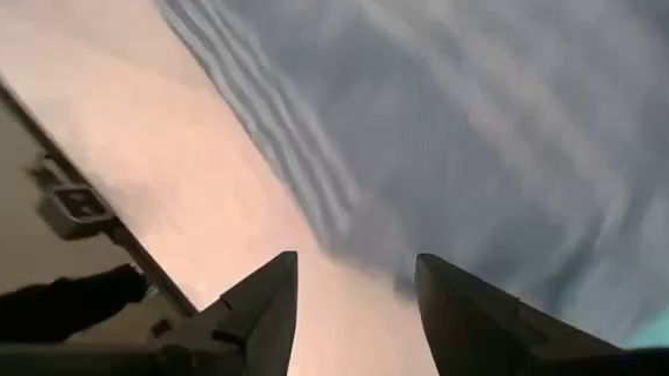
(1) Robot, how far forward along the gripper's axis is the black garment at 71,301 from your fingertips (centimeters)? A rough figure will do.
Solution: 21 centimeters.
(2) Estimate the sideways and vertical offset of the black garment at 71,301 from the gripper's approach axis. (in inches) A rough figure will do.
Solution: Left by 10 inches; down by 6 inches.
